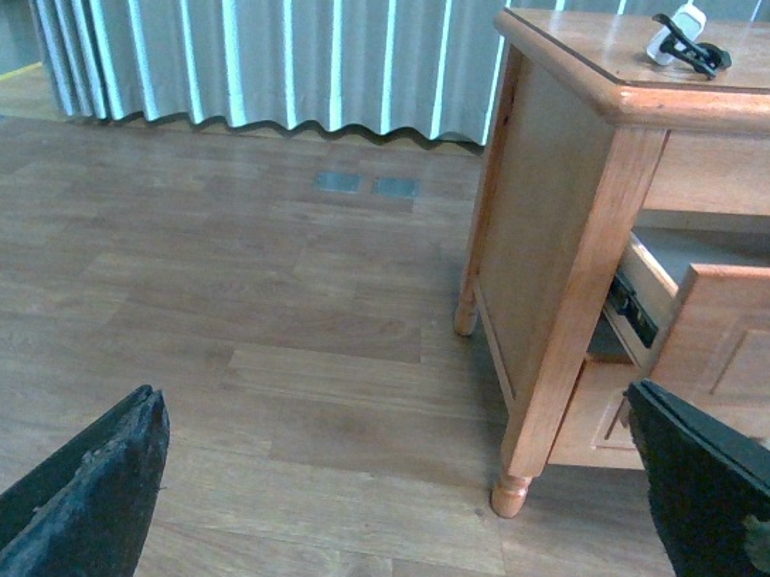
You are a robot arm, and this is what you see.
- TCP correction for the charger at [685, 36] (inches): right: 9.6 and up: 1.1
- range to the charger at [685, 36] (inches): 16.0
